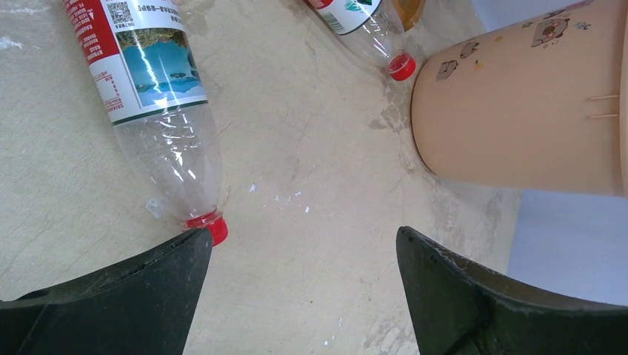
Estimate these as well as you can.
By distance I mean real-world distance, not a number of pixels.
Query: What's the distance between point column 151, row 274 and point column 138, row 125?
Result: The distance is about 13.2 cm.
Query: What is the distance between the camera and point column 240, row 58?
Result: 29.0 cm, roughly.
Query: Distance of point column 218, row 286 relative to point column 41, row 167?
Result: Straight line: 16.0 cm.
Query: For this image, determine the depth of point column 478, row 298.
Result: Depth: 7.5 cm.
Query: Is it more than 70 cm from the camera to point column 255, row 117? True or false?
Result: false
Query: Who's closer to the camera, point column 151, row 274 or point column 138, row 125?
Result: That's point column 151, row 274.
